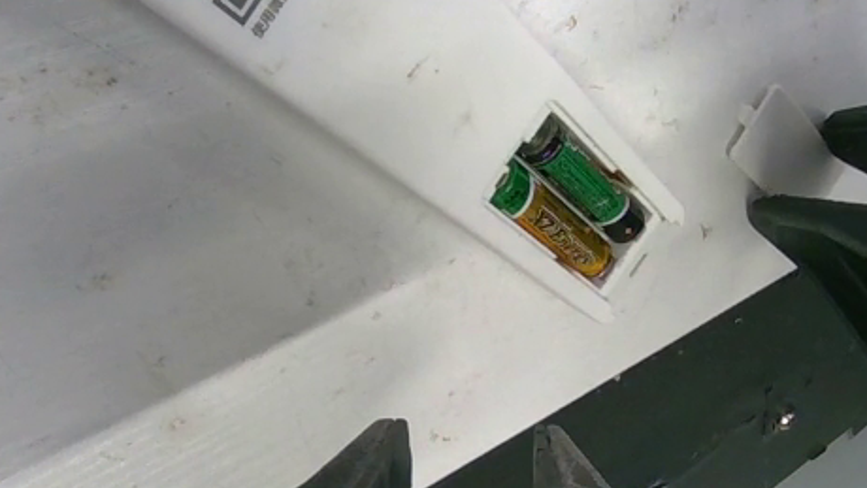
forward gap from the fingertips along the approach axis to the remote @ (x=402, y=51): 1.4 in.
